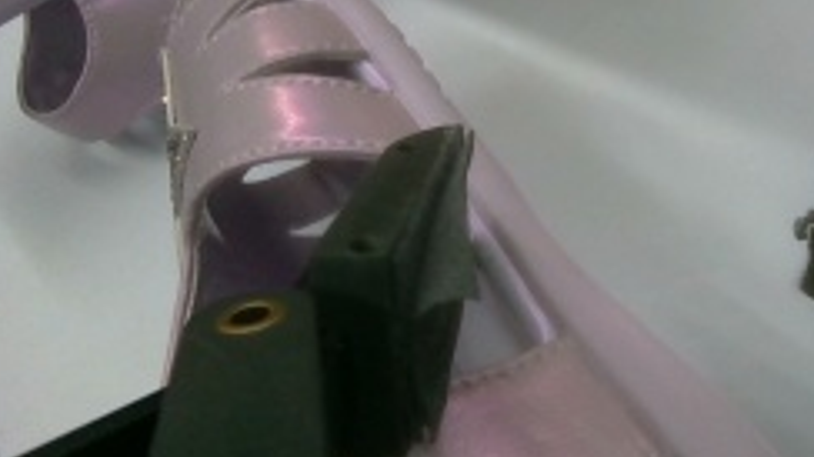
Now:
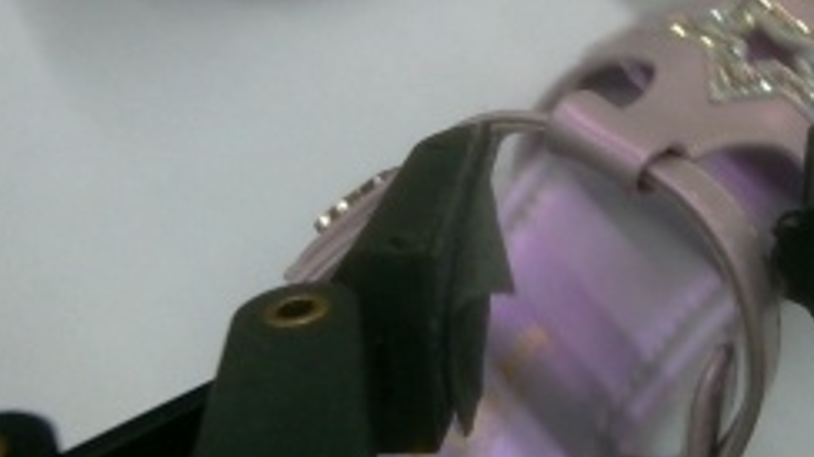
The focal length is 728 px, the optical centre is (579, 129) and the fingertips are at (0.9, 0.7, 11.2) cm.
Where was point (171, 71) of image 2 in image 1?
[127, 236]
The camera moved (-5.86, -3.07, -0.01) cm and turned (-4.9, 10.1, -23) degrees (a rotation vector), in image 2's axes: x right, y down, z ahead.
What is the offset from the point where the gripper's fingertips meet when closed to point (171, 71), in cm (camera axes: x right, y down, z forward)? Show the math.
Match in image 1: (127, 236)
Lens distortion: small
With the camera's turn undone = (127, 236) rotated by (4.9, -10.1, 23) degrees = (-67, -54)
Disparity in x = -67 - 171 = -238 px
Pixels from centre = -67 - 579 = -646 px
Depth = (focal length · move right - pixels from centre · move ahead) / disparity = (728 · (-5.86) - (-646) · (-0.01)) / (-238) = (-4266.08 - 6.46) / (-238) = -4272.54 / (-238) = 18.0 cm
Right of the camera = (x - centre x) · depth / focal length = (171 - 579) · 18.0 / 728 = -10.1 cm
Down from the camera = (y - centre y) · depth / focal length = (71 - 129) · 18.0 / 728 = -1.4 cm
From the fingertips = (right, down, depth) - fingertips = (-10.1, -1.4, 18.0) - (0.9, 0.7, 11.2) = (-11.0, -2.1, 6.8) cm
If I closed now, would that point be between the fingertips? no
